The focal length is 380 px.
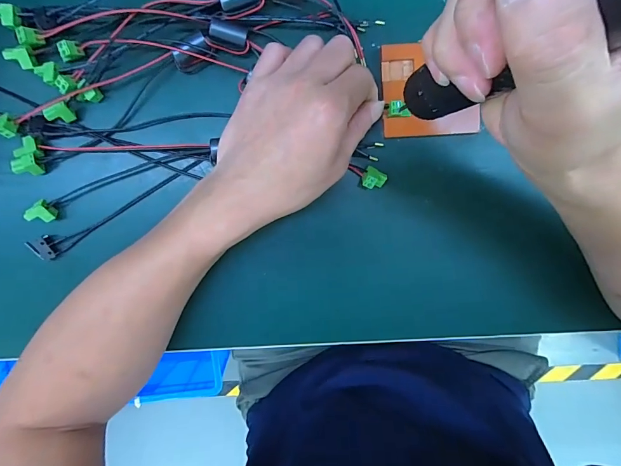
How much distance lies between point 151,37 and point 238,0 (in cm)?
7.3

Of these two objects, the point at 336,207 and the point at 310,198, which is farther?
the point at 336,207

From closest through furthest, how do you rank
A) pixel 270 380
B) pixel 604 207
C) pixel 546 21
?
pixel 546 21
pixel 604 207
pixel 270 380

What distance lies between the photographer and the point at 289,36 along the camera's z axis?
0.29 metres

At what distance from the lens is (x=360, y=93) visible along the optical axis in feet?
0.84

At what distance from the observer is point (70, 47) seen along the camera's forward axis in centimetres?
27.8

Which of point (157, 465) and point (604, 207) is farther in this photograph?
point (157, 465)

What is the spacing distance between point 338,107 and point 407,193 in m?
0.12

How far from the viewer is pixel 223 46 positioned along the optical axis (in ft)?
0.92

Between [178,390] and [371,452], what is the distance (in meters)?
0.76

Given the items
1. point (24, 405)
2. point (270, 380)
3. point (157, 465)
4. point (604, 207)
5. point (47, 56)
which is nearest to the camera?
point (604, 207)

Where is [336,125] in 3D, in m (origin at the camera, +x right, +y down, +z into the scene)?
(0.017, -0.070, 0.240)

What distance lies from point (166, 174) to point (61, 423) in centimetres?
18.9

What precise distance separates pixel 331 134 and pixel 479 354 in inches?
14.30

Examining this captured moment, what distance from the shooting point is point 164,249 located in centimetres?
25.2

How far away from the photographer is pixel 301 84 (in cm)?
24.2

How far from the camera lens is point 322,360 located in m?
0.45

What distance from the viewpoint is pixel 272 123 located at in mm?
246

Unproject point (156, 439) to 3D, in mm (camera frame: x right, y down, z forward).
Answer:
(-363, 483, 900)

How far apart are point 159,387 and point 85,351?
78.1 cm

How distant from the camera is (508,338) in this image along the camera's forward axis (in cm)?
48.0

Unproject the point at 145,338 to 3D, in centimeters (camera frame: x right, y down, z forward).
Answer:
(-12.0, 7.5, 27.3)

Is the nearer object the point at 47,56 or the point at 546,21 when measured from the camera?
the point at 546,21
